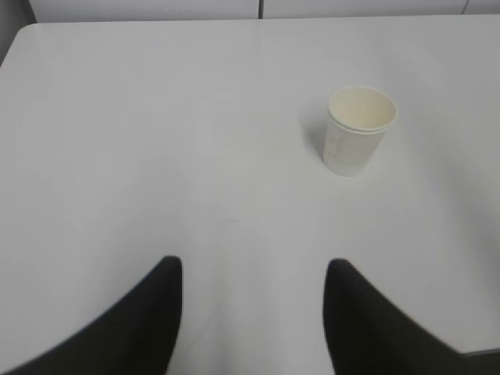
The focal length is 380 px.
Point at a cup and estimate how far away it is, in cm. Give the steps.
Location: (362, 111)
Edges: (326, 165), (375, 89)
Size in the image = √((375 - 326)² + (165 - 89)²) = 90 px
Actual size ≈ 9.9 cm
Distance from the camera = focal length × actual size / size in the image = 380 × 9.9 / 90 = 41.8 cm
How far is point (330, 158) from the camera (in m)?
0.439
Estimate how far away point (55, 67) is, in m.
0.566
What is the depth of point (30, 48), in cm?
59.5
